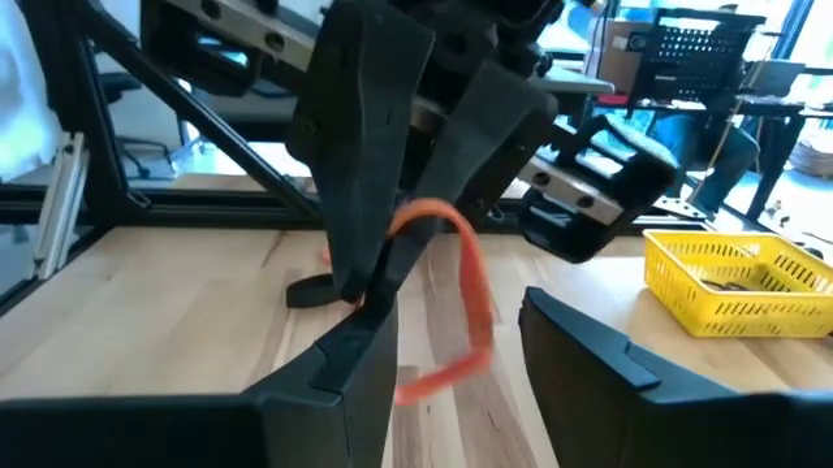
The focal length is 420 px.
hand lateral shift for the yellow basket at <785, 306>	29 centimeters right.
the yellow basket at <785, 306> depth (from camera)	35 centimeters.
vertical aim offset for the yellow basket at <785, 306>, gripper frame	13 centimeters down.
